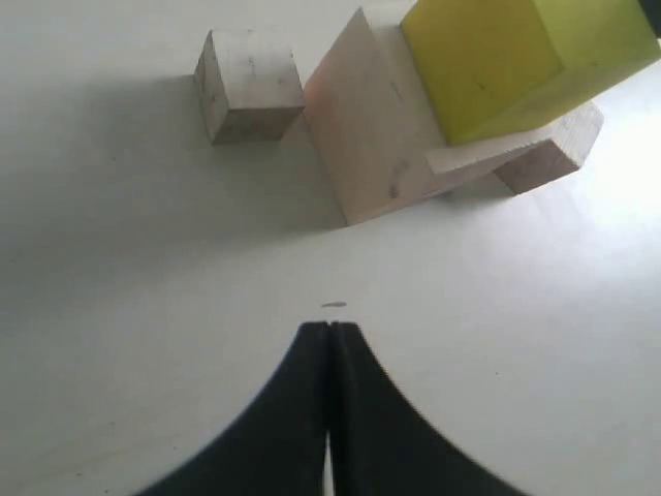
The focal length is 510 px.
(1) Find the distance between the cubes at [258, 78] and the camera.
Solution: Approximately 23.3 centimetres.
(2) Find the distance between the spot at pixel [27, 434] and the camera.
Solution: Approximately 19.4 centimetres.
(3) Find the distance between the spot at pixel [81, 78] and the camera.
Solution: Approximately 23.8 centimetres.
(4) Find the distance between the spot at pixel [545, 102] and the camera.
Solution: Approximately 19.1 centimetres.
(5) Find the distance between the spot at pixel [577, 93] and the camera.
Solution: Approximately 19.4 centimetres.
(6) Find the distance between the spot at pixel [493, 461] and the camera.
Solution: Approximately 27.3 centimetres.
